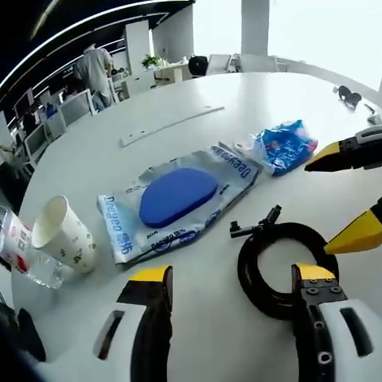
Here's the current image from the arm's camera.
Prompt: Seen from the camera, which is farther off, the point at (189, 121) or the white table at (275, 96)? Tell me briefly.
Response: The white table at (275, 96) is more distant.

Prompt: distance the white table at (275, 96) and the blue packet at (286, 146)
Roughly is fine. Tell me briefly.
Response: Roughly 388 millimeters.

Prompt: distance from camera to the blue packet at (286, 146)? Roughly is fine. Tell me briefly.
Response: It's 247 millimeters away.

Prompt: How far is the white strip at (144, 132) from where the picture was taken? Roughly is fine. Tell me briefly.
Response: That's 393 millimeters.

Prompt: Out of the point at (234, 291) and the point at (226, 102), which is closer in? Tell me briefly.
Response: That's the point at (234, 291).

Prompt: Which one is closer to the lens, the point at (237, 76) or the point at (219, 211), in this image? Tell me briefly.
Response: the point at (219, 211)

